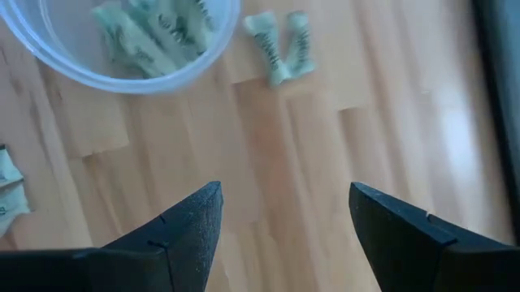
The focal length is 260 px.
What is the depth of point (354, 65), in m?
0.251
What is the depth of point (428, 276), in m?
0.063
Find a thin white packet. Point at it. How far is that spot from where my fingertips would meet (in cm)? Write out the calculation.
Where the fingertips would meet: pixel (291, 191), depth ≈ 10.9 cm
Thin white packet: pixel (258, 23), depth ≈ 21.9 cm
Forward = object depth - fingertip depth = 21.9 - 10.9 = 11.0 cm
Right of the fingertips ≈ -1.6 cm
Down from the fingertips ≈ -12.1 cm
Distance = sqrt(forward^2 + right^2 + down^2) = sqrt(11.0^2 + (-1.6)^2 + (-12.1)^2) = 16.4 cm
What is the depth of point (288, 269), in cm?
23.6
